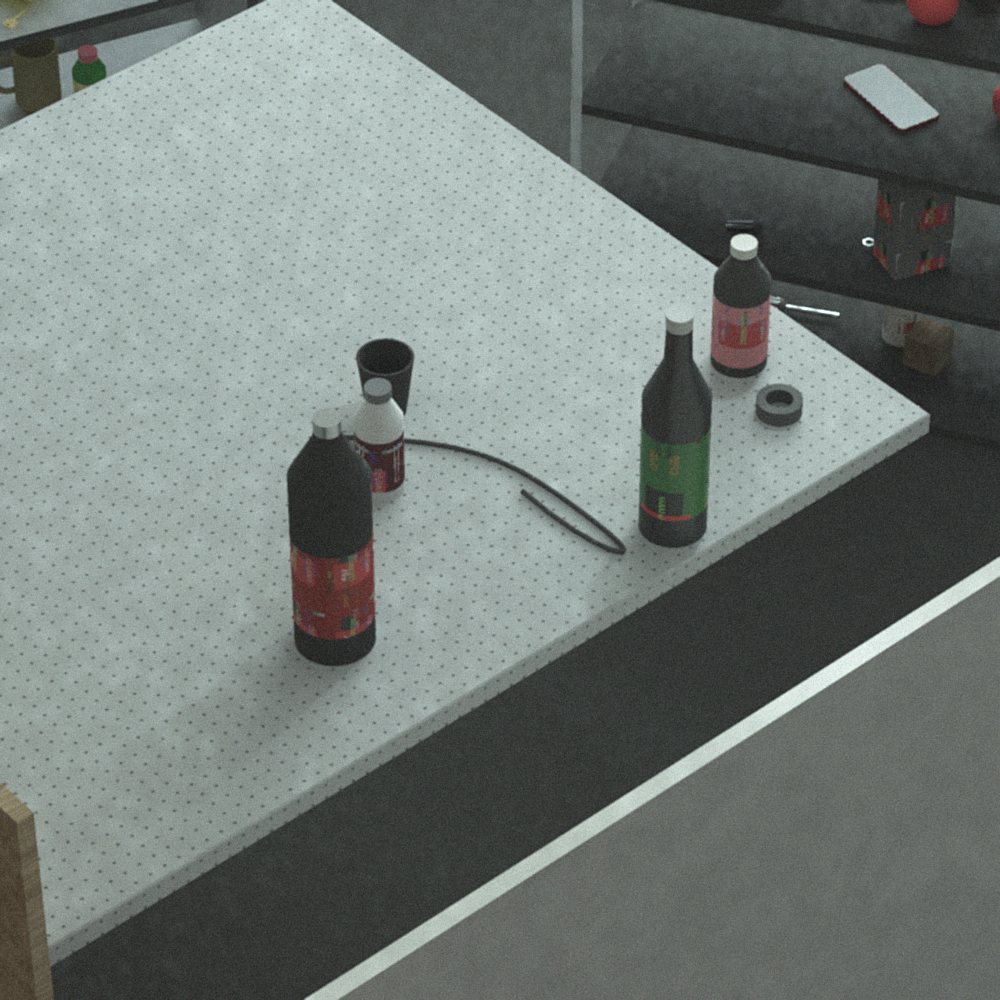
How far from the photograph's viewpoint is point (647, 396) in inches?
178.07

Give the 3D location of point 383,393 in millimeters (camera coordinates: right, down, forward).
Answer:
(-127, -116, 4603)

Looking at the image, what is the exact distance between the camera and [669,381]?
4.50 meters

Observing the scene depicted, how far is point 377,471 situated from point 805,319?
1.55m

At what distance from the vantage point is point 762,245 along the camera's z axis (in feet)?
19.26

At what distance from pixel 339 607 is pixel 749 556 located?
1.39 m

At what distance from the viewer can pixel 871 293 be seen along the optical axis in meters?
5.79

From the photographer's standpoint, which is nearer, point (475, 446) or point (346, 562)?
point (346, 562)

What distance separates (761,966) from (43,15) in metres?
2.41

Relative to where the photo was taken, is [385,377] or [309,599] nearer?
[309,599]

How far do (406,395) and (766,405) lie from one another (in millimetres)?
407

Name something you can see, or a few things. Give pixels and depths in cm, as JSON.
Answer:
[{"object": "cup", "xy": [387, 366], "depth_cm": 479.7}, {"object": "bottle", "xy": [381, 440], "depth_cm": 462.7}]

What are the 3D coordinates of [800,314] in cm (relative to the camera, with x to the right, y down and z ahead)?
(43.3, -26.7, 609.0)

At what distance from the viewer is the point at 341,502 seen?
170.95 inches

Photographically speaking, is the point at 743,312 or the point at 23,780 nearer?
the point at 23,780

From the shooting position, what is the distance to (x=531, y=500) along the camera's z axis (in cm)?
468.5

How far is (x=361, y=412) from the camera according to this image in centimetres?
462.5

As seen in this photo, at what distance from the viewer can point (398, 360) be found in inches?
188.50
